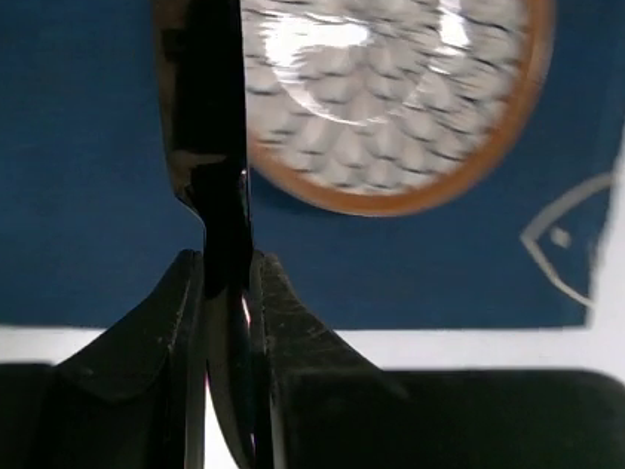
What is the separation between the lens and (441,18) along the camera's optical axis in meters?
0.331

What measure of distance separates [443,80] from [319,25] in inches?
3.33

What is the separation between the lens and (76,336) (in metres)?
0.285

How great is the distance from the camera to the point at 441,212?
0.370 meters

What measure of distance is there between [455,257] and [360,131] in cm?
11.4

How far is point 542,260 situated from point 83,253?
12.04 inches

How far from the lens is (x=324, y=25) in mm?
301

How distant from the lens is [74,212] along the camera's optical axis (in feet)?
0.888

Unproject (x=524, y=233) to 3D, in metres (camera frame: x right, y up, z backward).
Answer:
(0.142, 0.001, -0.405)

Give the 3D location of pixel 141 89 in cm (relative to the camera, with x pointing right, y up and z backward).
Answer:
(-8.3, 7.0, -27.2)

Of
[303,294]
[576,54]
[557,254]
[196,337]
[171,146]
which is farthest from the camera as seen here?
[557,254]

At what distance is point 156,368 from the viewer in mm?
75

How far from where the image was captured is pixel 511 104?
0.337m

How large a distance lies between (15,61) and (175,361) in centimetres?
22.2

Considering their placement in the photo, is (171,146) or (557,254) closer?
(171,146)

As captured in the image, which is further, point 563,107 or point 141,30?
point 563,107

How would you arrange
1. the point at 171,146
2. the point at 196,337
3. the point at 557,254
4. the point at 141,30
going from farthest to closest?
the point at 557,254
the point at 141,30
the point at 171,146
the point at 196,337

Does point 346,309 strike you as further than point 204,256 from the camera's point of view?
Yes

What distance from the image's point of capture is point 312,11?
11.65 inches

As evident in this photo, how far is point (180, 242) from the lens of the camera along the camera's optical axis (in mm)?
298

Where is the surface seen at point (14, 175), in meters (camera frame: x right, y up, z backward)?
(-0.138, 0.027, -0.255)

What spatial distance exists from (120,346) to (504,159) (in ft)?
1.118

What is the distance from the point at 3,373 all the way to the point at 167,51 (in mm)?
101
